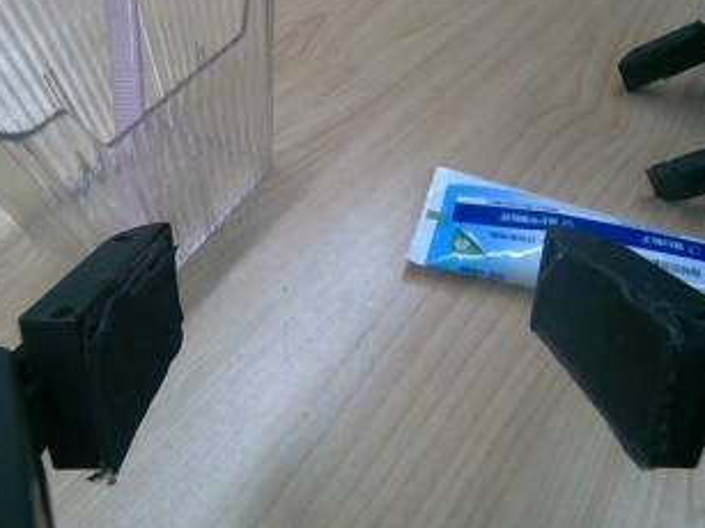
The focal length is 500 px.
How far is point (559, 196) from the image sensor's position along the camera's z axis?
256 millimetres

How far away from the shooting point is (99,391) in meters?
0.07

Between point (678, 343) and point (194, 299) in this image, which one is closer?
point (678, 343)

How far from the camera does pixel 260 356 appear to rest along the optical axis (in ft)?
0.66

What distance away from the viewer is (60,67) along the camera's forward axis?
0.21m

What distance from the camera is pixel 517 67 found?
0.30 metres

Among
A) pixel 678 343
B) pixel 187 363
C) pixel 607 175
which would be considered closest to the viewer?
pixel 678 343

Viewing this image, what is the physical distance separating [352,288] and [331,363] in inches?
1.42

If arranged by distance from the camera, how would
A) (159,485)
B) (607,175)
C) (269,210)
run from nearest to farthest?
(159,485), (269,210), (607,175)

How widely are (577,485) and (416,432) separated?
0.201ft

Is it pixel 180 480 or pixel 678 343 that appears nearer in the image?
pixel 678 343

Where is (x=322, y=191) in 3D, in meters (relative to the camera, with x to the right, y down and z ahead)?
(-0.015, -0.036, 0.246)

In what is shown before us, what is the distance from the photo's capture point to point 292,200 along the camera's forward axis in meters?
0.24

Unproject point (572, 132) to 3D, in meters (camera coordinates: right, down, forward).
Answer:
(0.121, -0.073, 0.280)

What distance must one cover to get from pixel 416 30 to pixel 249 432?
0.847 ft

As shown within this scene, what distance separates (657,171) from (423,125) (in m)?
0.12

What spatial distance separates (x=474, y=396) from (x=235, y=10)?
7.02 inches

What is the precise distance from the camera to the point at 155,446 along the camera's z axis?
18.1 cm

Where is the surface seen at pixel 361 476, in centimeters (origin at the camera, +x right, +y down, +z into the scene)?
(0.3, 7.8, 18.3)

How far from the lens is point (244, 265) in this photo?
0.22m

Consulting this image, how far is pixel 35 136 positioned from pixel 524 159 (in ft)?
0.74

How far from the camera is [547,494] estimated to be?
0.18 m

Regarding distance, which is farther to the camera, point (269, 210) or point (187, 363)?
point (269, 210)
